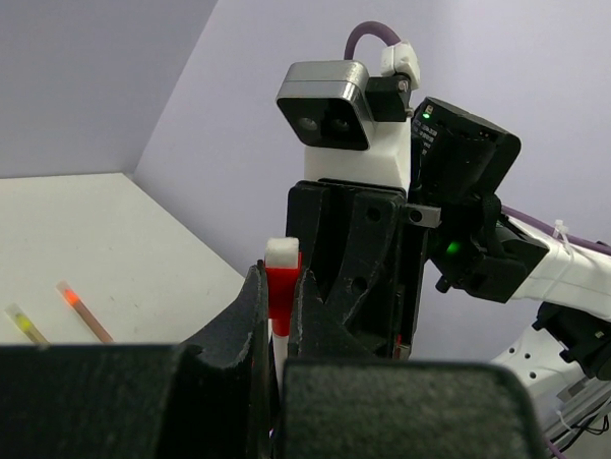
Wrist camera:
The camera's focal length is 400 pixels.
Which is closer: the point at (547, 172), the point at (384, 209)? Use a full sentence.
The nearer to the camera, of the point at (547, 172) and the point at (384, 209), is the point at (384, 209).
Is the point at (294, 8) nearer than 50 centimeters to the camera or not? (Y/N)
N
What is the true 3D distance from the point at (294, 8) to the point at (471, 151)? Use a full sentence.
The distance separating the point at (294, 8) and the point at (471, 151) is roughly 65.8 centimeters.
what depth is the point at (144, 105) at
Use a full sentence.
Measured from the camera, the point at (144, 105) is 83.0 centimeters away.
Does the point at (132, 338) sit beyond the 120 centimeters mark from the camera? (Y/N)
N
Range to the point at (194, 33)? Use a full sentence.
Along the camera's viewing axis, the point at (194, 33) is 81.6 centimeters out.
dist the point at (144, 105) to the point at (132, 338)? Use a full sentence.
Measured point to point, the point at (144, 105) and the point at (132, 338) are 50.7 centimeters apart.
